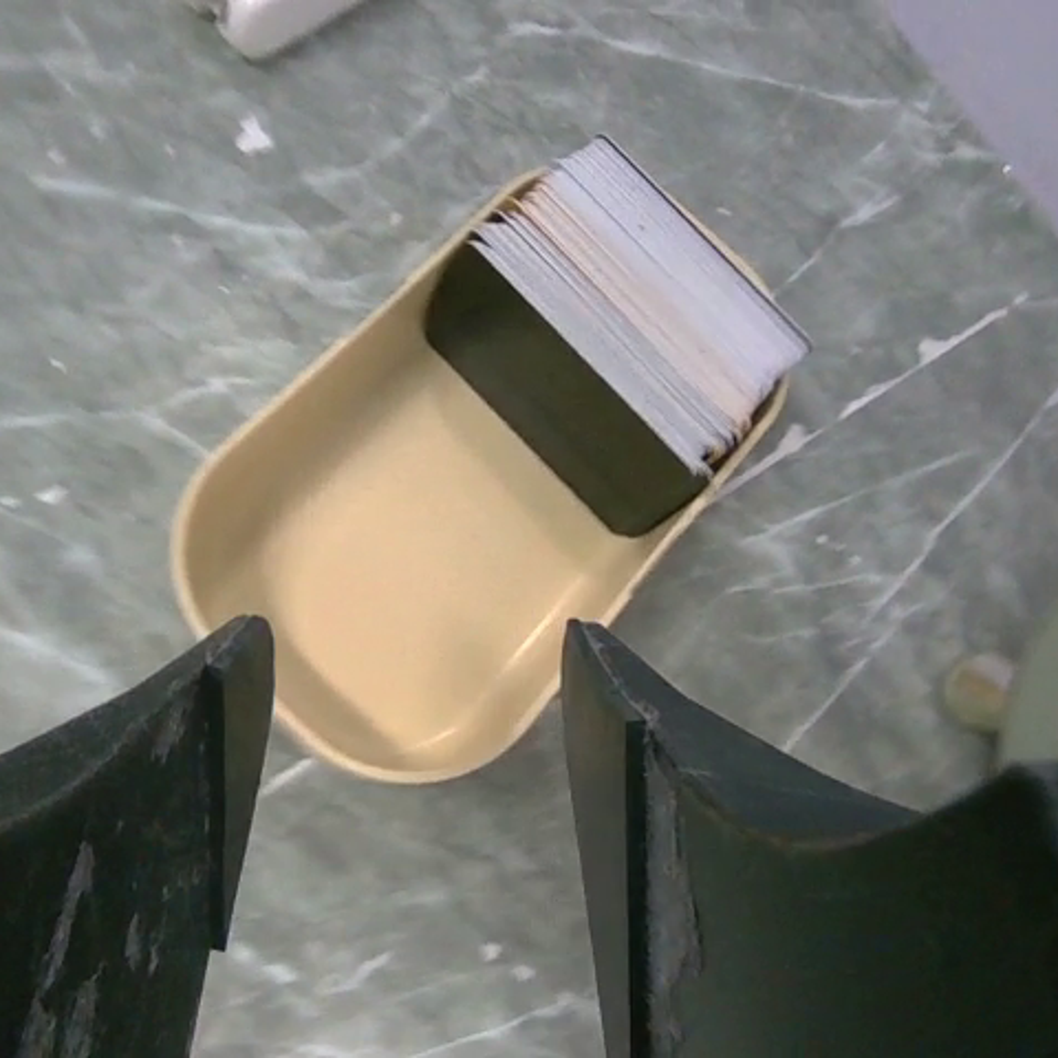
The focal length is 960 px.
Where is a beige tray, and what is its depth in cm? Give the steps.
Position in the image: (378, 523)
Edge pixels: (309, 368), (610, 620)
Span in pixels = √((610 - 309)² + (620 - 368)²) = 393 px
Physical span ≈ 10.9 cm
Depth = focal length · physical span / span in pixels = 960 · 10.9 / 393 = 26.6 cm
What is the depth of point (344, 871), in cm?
25.5
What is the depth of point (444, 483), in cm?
29.0
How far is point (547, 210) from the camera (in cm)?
25.8
